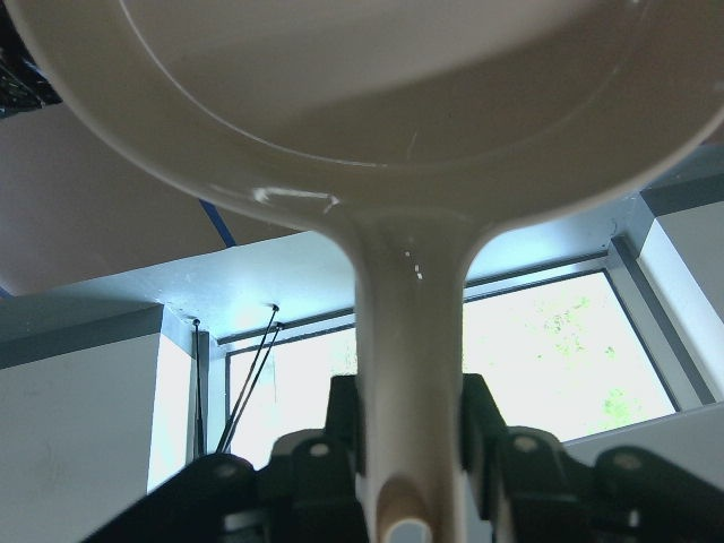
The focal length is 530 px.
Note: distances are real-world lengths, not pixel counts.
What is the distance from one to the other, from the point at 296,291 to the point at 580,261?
1165mm

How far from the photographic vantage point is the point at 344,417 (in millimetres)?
125

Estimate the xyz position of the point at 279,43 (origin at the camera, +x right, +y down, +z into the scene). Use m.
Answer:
(-0.031, -0.078, 0.182)

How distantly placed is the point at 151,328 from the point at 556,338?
59.76 inches

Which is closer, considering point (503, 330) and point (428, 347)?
point (428, 347)

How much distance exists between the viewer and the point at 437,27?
0.615 feet

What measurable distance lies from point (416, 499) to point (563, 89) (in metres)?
0.150

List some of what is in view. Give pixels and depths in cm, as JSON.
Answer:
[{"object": "beige dustpan", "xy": [339, 102], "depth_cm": 19.0}]

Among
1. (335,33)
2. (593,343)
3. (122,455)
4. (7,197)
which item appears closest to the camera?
(335,33)

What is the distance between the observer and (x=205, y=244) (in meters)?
0.525

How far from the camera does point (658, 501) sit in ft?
0.302

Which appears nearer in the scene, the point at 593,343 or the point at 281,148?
the point at 281,148

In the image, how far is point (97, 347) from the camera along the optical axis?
1.855 meters

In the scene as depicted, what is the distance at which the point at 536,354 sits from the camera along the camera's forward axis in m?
2.076

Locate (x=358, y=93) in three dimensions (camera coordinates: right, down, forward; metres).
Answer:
(-0.005, -0.064, 0.190)

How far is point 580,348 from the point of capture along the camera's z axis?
6.711 feet

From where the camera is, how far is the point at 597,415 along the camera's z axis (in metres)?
1.920

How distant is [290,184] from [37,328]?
2.089 metres
